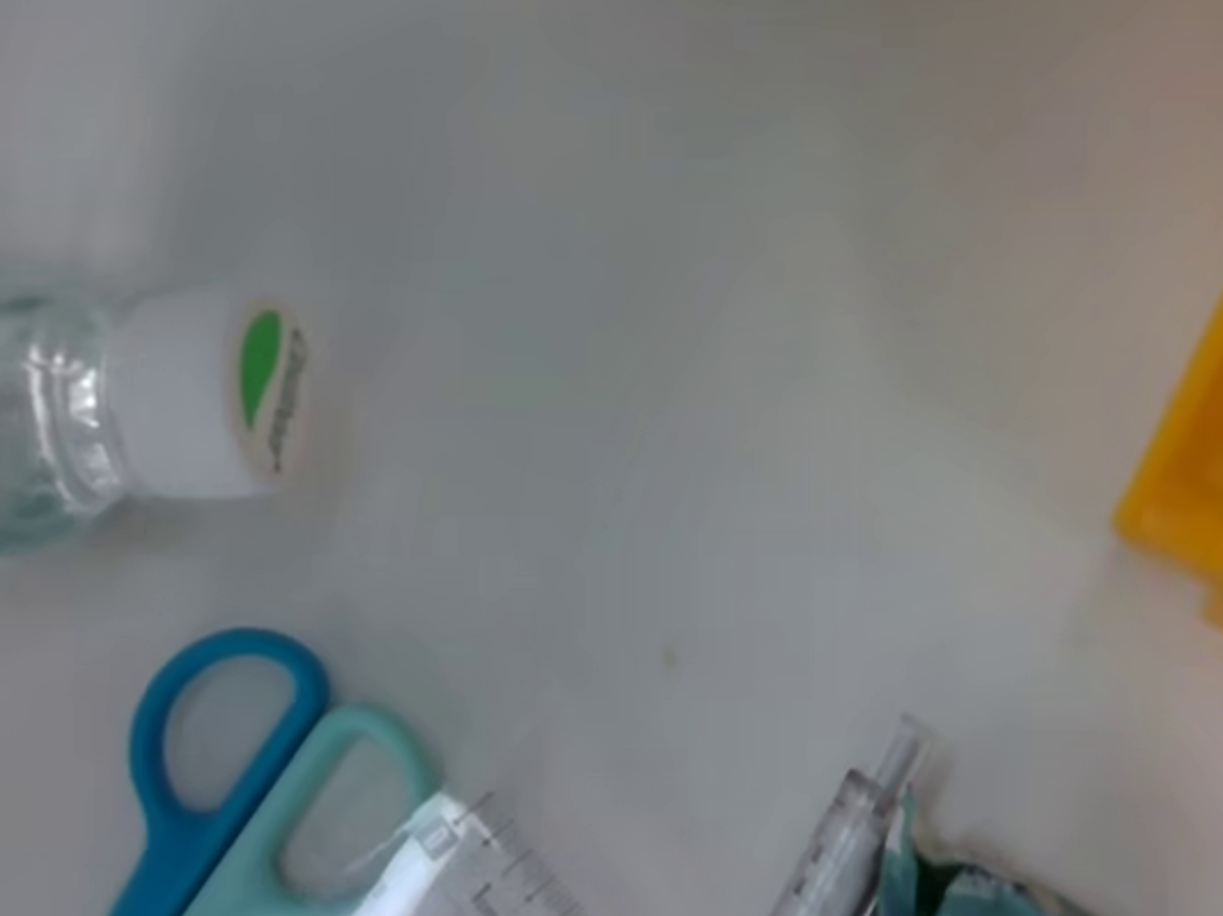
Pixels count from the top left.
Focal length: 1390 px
Which of the image's two halves, right or left, should you print if you want the scissors in the print? Answer: left
If you faced the camera, which of your ears, left or right, would be farther from the scissors? Answer: left
Would taping a card over the right half of the image leave the bottle cap seen at (207, 366) mostly uncovered? Answer: yes
